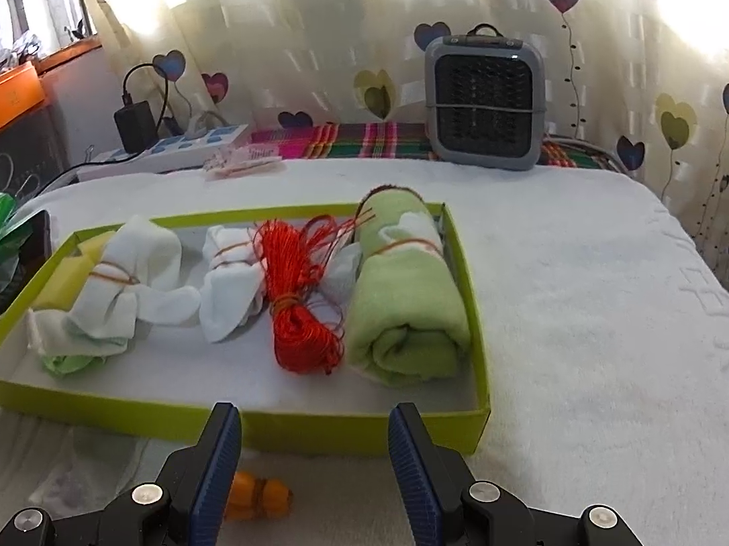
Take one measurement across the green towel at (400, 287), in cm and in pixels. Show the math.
Physical size ≈ 4.4 cm
Opposite edges: (355, 287), (456, 287)
Apparent size = 456 − 355 = 101 px
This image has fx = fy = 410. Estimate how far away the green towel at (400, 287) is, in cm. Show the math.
Depth = focal length × physical size ÷ apparent size = 410 × 4.4 ÷ 101 = 17.9 cm
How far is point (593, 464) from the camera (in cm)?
13.6
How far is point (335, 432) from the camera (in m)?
0.146
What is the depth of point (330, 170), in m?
0.383
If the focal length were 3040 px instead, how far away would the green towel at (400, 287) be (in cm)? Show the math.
Depth = focal length × physical size ÷ apparent size = 3040 × 4.4 ÷ 101 = 132.4 cm
